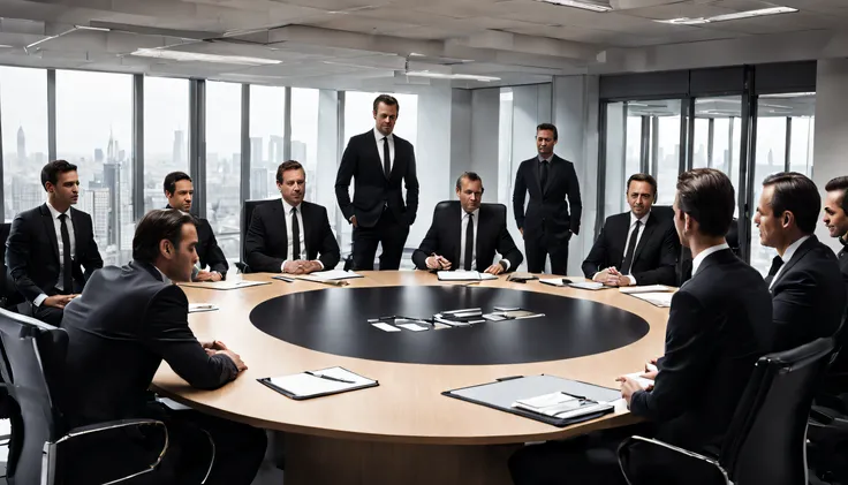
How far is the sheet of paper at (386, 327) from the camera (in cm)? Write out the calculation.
Edges: (372, 322), (398, 331)
Real span ≈ 13.3 cm
Span in pixels = √((398 − 372)² + (331 − 322)²) = 28 px
Focal length ≈ 870 px
Depth = focal length × real span / span in pixels = 870 × 13.3 / 28 = 413.2 cm
